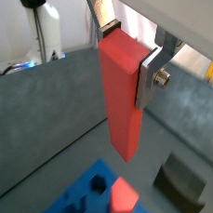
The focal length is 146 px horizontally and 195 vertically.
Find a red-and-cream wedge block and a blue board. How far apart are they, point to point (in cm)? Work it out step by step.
Red-and-cream wedge block: at (121, 200), depth ~ 29.2 cm
Blue board: at (80, 198), depth ~ 28.1 cm
Difference across the image ~ 8.0 cm
Depth difference = 29.2 - 28.1 = 1.1 cm
Straight-line distance = sqrt(difference across the image**2 + depth difference**2) = sqrt(8.0**2 + 1.1**2) = 8.1 cm
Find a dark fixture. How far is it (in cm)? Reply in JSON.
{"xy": [181, 183], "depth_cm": 45.5}
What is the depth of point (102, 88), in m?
0.578
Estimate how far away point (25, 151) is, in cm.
38.9
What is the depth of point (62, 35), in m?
0.971
